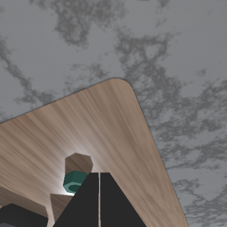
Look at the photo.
The distance from the gripper fingertips to the block located at 19,217 is what, in inches? Answer in JSON. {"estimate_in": 8.1}
Tell me the sideways distance I'd have to cover to line up with the nut. Give it in inches. Answer in JSON. Positive means right. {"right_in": -1.0}
How far away does the nut sit from the point where this was shot, in inches? Answer in JSON. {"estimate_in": 7.0}
